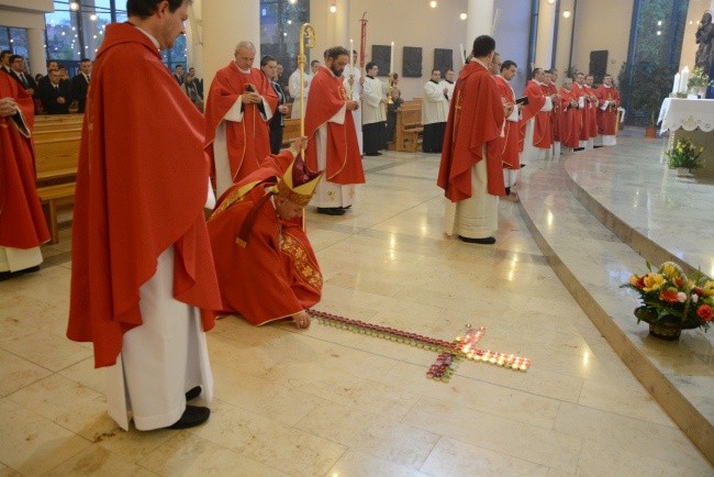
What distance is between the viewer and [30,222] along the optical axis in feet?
14.7

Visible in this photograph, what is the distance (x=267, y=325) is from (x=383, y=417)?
1228 mm

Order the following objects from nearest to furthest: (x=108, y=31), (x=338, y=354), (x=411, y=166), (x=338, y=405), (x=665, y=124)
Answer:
(x=108, y=31) < (x=338, y=405) < (x=338, y=354) < (x=665, y=124) < (x=411, y=166)

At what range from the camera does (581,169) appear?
912 centimetres

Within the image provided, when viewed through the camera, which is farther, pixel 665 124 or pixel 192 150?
pixel 665 124

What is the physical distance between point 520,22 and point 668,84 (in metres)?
4.90

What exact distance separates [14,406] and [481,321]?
2.68 metres

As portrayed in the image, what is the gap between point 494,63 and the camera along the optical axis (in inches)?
253

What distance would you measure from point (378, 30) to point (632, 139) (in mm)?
7816

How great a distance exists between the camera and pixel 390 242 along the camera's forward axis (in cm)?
579

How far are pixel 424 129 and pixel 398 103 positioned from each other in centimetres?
113

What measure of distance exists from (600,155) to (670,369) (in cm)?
904

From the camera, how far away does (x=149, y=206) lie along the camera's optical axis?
2.21 metres

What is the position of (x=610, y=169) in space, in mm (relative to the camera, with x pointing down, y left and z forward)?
(-1056, -3894, 9195)

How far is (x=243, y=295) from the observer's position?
12.4 feet

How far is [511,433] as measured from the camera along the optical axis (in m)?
2.68

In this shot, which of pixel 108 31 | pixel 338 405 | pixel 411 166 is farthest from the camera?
pixel 411 166

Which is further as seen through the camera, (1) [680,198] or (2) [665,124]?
(2) [665,124]

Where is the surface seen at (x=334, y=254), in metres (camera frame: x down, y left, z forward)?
(0.14, 0.20, 5.37)

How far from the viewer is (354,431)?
8.75ft

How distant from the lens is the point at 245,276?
372 cm

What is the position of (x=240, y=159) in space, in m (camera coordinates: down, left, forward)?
(-0.81, 1.20, 6.15)
